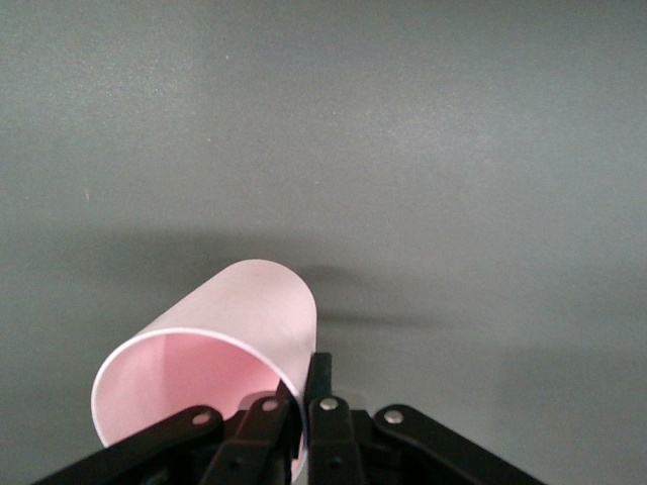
Which one is deeper in the image, the surface at (132, 435) or the surface at (390, 362)?
the surface at (390, 362)
Is the distance from the camera to the surface at (367, 414) smaller than the distance from the camera to the surface at (456, 374)?
yes
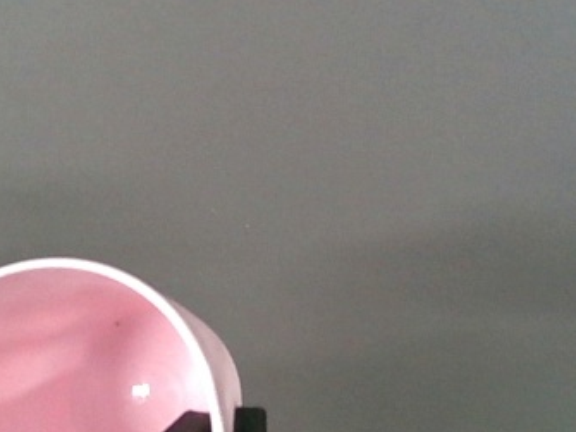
Which one is deeper in the image, the surface at (134, 23) or the surface at (403, 370)?
the surface at (403, 370)
